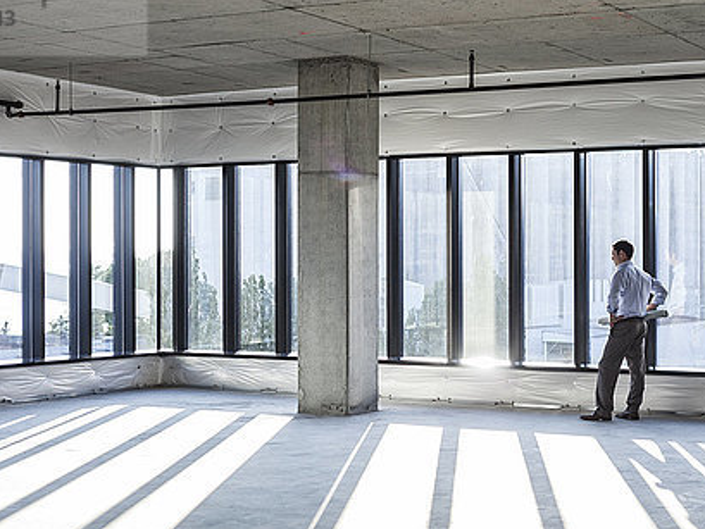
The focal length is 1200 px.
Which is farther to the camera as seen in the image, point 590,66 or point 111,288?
point 111,288

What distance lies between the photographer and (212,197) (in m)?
14.6

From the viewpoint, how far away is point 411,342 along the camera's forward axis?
43.8 feet

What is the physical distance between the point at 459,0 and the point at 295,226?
18.0 feet

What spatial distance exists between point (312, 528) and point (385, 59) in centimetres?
583

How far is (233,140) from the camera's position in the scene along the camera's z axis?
46.8 feet

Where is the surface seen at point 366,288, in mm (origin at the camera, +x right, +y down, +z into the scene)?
(138, 241, 11957)

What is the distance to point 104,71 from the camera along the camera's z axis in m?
12.6

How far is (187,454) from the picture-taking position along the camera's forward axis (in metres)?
9.58

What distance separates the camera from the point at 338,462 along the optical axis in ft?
29.8

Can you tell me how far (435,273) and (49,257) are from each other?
431 cm

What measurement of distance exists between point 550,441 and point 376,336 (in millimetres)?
2650

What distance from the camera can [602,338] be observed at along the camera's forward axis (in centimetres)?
1239

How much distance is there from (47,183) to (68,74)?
1.32 m

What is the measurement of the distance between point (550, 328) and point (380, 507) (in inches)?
218

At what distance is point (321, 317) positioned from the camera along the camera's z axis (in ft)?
38.9

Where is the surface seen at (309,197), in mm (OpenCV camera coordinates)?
(-425, -665, 11880)

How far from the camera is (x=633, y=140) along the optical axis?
1201 centimetres

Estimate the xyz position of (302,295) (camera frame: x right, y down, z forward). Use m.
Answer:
(-0.50, 0.31, 11.94)

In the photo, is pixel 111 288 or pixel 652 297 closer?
pixel 652 297

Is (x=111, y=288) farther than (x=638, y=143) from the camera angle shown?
Yes
